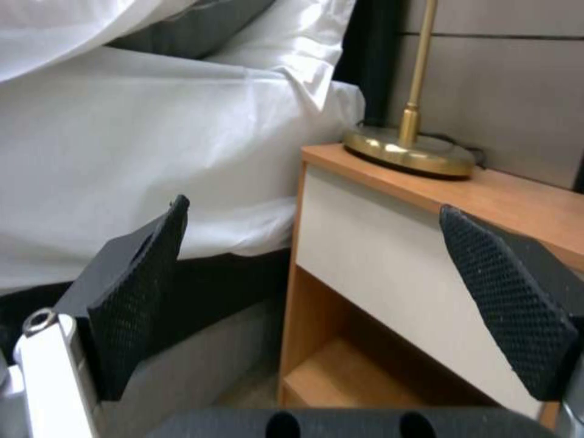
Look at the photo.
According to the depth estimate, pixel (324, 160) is 44 cm from the camera.
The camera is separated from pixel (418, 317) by 38 cm.
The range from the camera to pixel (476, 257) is 10 cm.
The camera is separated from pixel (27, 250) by 29 cm.
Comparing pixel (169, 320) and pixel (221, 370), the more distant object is pixel (221, 370).
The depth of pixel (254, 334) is 64 cm.
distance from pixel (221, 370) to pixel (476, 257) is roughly 57 cm
